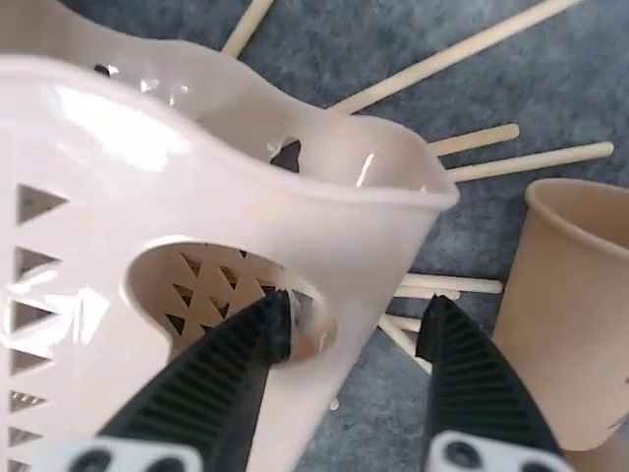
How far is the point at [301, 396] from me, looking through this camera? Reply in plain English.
Measured from the camera, the point at [301, 396] is 139 mm away.
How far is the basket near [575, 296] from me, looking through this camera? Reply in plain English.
Measured from the camera, the basket near [575, 296] is 140 mm away.
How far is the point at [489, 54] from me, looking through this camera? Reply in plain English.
Measured from the camera, the point at [489, 54] is 162 mm away.
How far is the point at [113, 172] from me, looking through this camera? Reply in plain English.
Measured from the camera, the point at [113, 172] is 99 mm away.
